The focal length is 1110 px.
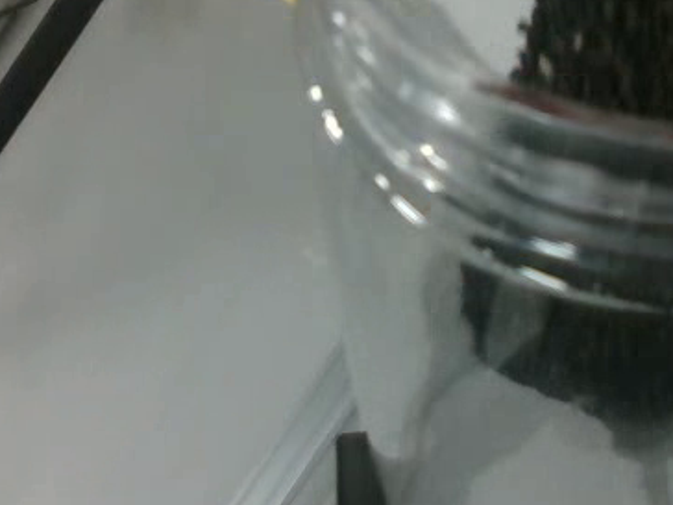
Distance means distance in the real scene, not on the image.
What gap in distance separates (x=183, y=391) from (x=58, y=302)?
31.0cm

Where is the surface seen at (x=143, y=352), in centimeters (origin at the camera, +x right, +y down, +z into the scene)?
(-21.7, 11.2, 125.3)

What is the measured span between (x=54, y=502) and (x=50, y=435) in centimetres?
9.2

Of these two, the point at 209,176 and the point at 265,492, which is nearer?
the point at 265,492

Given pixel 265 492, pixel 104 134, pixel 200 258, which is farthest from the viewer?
pixel 104 134

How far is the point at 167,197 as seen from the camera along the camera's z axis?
137.8 centimetres

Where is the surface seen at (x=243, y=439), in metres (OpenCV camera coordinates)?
(-0.091, 0.182, 1.085)

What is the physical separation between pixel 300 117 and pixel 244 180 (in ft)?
0.32

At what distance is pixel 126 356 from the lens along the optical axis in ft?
4.16

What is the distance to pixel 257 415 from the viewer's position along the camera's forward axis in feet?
3.57

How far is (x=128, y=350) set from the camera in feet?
4.17

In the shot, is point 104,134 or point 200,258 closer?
point 200,258

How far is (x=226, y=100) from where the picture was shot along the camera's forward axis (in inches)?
55.15

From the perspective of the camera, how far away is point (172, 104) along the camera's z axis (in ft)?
4.84

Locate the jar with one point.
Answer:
[583, 209]

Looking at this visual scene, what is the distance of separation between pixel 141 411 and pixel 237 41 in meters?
0.52

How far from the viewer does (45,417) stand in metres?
1.30

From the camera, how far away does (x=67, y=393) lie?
1302 millimetres
